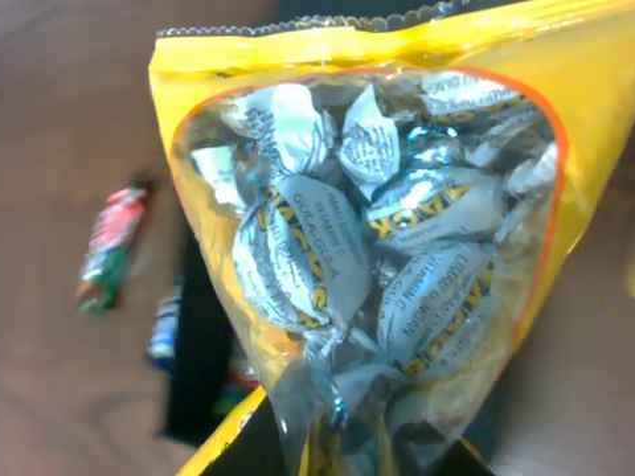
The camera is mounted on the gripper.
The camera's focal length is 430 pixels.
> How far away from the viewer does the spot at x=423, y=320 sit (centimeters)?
Around 7.4 centimeters.
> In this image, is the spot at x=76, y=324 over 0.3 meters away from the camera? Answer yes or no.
Yes
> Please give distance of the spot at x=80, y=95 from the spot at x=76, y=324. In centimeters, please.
I get 26.1 centimeters.
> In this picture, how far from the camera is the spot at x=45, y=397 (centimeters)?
That's 47.9 centimeters.
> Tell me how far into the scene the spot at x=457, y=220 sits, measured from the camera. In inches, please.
That's 3.1 inches.
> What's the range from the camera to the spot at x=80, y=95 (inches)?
Estimated at 20.0 inches.
